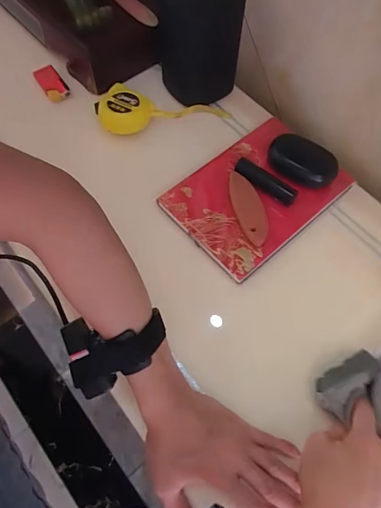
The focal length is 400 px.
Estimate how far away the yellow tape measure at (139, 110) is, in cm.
55.8
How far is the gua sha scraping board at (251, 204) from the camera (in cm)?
47.7
